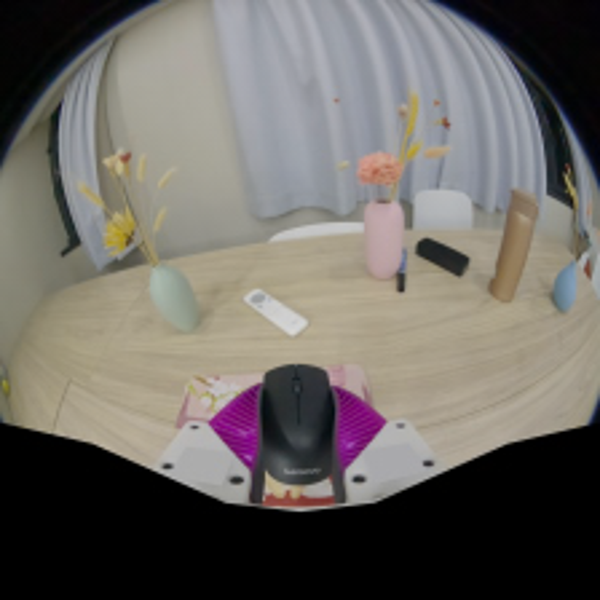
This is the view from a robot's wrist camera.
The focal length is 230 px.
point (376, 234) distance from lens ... 365 mm
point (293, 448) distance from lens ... 101 mm
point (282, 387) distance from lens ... 139 mm
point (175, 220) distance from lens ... 997 mm
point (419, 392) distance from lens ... 251 mm
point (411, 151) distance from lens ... 272 mm
